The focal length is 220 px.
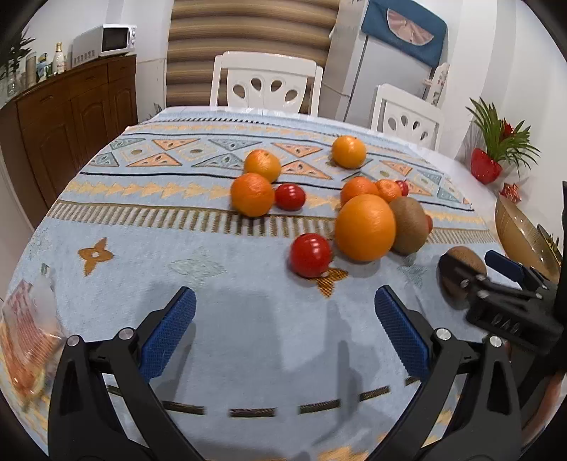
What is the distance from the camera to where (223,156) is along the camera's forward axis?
28.5 cm

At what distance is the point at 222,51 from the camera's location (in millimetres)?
1257

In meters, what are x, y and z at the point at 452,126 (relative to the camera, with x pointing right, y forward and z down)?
(0.751, 0.680, -0.448)

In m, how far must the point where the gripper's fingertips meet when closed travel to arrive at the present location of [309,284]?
0.044

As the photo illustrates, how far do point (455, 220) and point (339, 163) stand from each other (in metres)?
0.225

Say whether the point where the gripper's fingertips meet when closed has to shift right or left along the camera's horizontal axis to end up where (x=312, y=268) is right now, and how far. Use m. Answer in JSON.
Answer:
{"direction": "right", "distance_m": 0.021}

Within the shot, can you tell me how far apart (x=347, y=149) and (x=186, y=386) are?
0.332m

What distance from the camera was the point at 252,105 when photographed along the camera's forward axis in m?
0.644

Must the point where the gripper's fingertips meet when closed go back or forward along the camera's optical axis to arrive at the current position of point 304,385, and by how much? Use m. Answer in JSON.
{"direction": "back", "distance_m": 0.021}

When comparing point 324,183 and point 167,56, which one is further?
point 167,56

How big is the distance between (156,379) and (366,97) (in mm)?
1367

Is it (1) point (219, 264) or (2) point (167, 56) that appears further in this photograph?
(2) point (167, 56)

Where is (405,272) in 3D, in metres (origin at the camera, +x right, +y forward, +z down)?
(0.122, 0.192, 0.045)

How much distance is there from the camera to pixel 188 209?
20.2cm

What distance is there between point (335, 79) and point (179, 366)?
1.484m

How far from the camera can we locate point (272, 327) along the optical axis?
0.138 meters

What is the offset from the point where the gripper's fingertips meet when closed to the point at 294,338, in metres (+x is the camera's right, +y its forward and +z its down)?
(0.007, 0.003, 0.040)

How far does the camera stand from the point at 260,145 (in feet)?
1.057

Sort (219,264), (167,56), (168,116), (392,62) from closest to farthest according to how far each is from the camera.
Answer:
(219,264) → (168,116) → (392,62) → (167,56)

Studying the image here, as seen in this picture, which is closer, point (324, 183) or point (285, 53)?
point (324, 183)

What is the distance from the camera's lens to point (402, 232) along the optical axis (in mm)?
185

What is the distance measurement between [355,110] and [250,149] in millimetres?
1064

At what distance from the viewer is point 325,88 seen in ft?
4.294

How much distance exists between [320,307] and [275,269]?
46 millimetres

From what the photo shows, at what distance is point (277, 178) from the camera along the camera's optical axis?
10.15 inches

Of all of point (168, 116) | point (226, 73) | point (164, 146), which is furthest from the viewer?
point (226, 73)

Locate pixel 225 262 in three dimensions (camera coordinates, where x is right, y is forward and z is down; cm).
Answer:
(-4.6, 16.8, 2.8)
